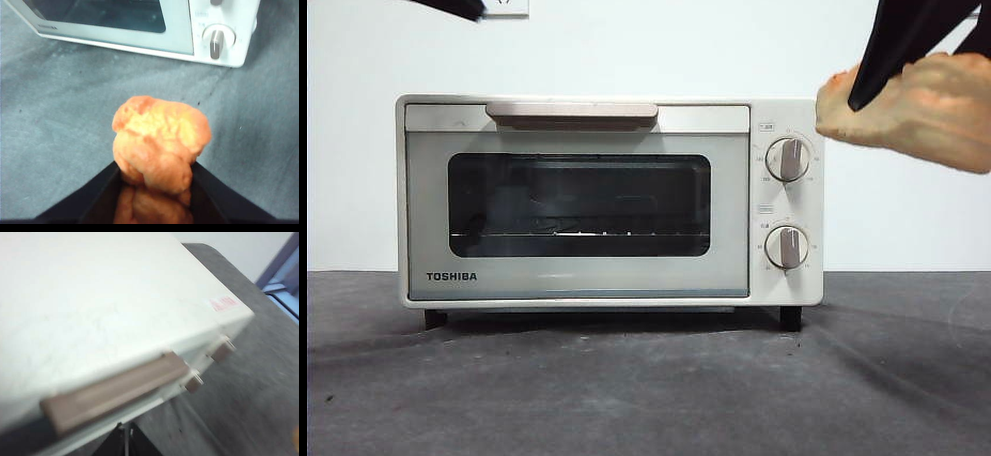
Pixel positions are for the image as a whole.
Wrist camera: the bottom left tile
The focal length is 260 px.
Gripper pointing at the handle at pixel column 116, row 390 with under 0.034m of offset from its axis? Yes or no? Yes.
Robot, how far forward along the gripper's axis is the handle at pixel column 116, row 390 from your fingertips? 7cm along the approach axis.
